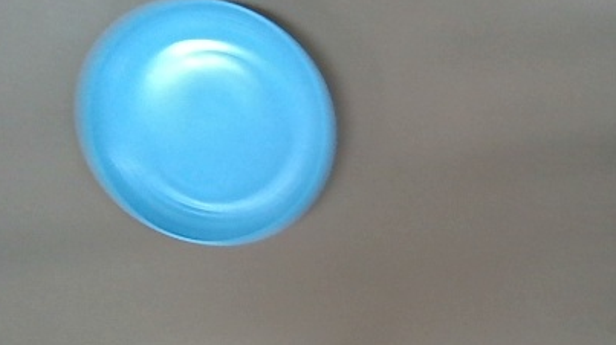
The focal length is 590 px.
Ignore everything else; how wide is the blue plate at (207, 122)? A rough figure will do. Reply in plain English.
About 20 centimetres across.
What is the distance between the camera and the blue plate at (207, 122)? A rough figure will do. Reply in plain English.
49 centimetres.
